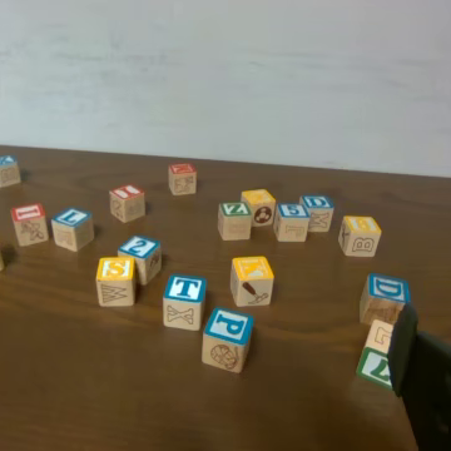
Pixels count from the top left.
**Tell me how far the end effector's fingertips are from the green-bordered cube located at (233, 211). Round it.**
33 cm.

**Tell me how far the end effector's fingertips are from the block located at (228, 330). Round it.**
19 cm.

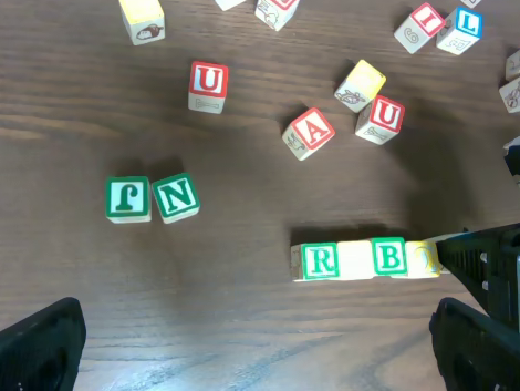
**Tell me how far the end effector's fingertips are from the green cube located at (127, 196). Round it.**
19 cm.

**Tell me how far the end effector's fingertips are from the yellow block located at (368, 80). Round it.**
29 cm.

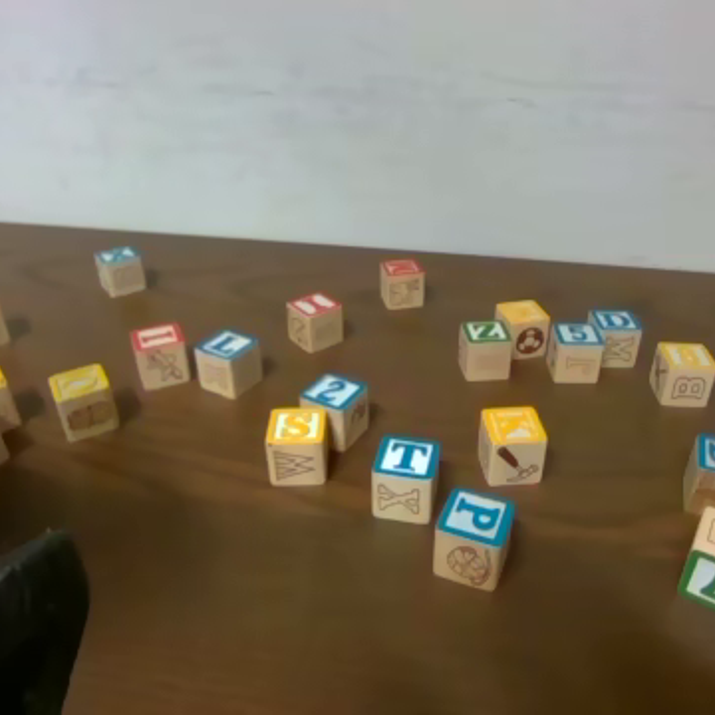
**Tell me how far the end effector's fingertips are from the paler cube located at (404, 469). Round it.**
22 cm.

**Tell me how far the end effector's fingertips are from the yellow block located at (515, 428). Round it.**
26 cm.

